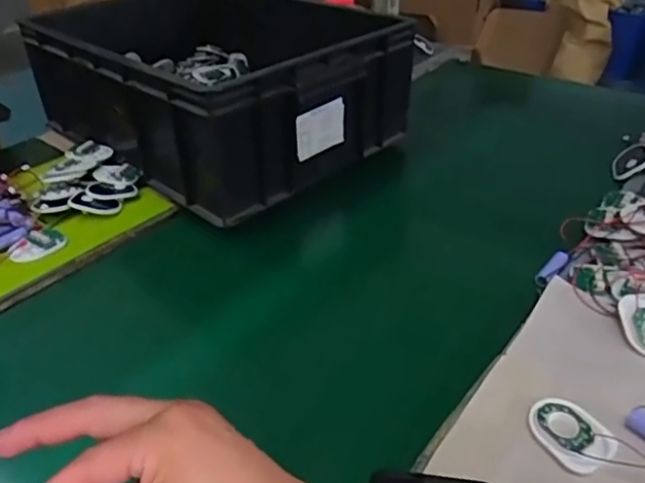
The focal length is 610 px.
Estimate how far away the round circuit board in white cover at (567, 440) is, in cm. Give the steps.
Edge pixels: (538, 401), (602, 465)
Actual size: about 6.6 cm
Size in pixels = sqrt((602 - 538)^2 + (465 - 401)^2) = 91 px
Depth = focal length * actual size / size in pixels = 610 * 6.6 / 91 = 44.2 cm
